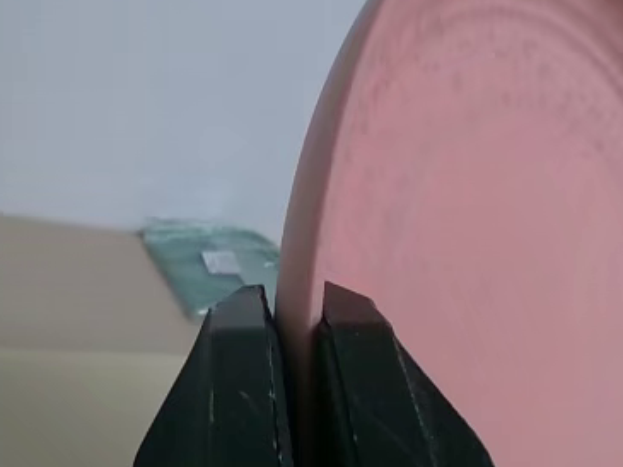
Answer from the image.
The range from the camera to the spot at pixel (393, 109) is 0.134 meters.
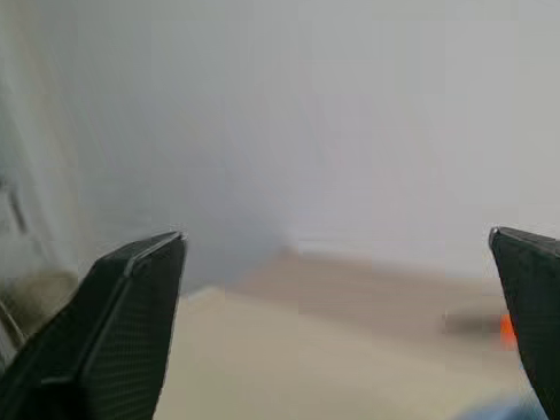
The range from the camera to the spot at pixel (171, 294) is 0.089 meters.
